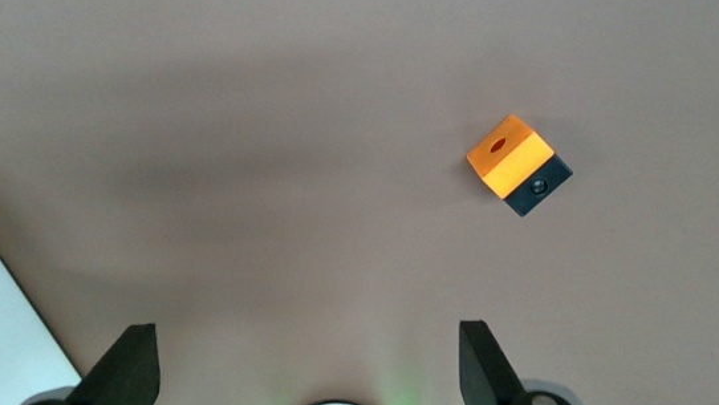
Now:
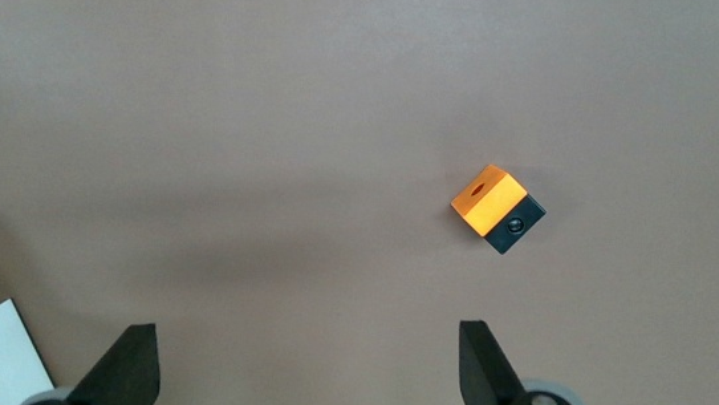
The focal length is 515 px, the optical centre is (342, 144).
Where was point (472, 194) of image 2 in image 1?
[492, 150]
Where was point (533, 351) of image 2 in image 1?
[545, 302]
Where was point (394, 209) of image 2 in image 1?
[405, 162]
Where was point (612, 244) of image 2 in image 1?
[637, 198]
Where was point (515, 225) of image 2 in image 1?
[538, 186]
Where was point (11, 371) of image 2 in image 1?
[8, 332]
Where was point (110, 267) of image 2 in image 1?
[101, 225]
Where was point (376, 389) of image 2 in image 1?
[382, 339]
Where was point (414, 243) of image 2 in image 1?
[425, 198]
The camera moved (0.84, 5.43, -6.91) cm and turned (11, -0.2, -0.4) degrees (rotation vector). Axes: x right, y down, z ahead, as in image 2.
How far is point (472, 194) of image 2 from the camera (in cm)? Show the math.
In image 1: (492, 150)
Lens distortion: small
Without the rotation = (492, 150) rotated by (-11, 0.2, 0.4) degrees = (497, 251)
Parallax in y = 251 - 194 = 57 px
Pixels from centre = 251 - 144 = 107 px
Depth = (focal length · move down - pixels from centre · move ahead) / parallax = (515 · 5.43 - 107 · (-6.91)) / 57 = (2796.45 - (-739.37)) / 57 = 3535.82 / 57 = 62.0 cm
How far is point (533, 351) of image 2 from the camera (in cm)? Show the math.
In image 1: (545, 302)
Lens distortion: small
Without the rotation = (545, 302) rotated by (-11, 0.2, 0.4) degrees = (563, 420)
Parallax in y = 420 - 351 = 69 px
Pixels from centre = 420 - 144 = 276 px
Depth = (focal length · move down - pixels from centre · move ahead) / parallax = (515 · 5.43 - 276 · (-6.91)) / 69 = (2796.45 - (-1907.16)) / 69 = 4703.61 / 69 = 68.2 cm
